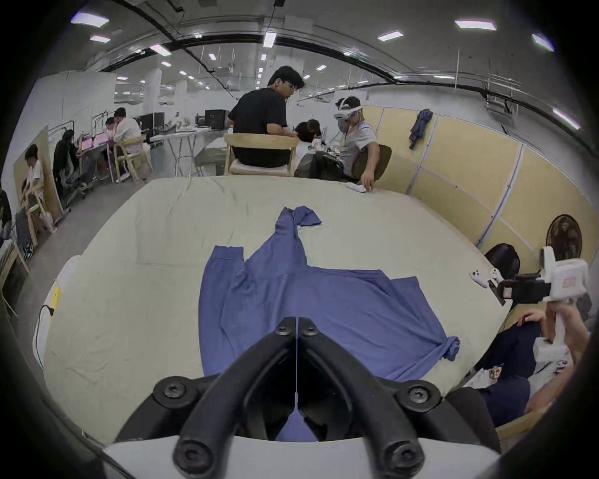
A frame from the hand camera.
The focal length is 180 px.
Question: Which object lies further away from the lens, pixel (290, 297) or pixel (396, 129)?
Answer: Pixel (396, 129) is more distant.

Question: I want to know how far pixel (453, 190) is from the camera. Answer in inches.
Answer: Looks like 46.8 inches.

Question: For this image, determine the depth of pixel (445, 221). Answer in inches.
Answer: Maybe 39.6 inches.

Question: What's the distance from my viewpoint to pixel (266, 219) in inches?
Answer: Roughly 24.0 inches from the viewpoint.

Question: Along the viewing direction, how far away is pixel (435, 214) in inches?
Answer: Close to 42.3 inches.

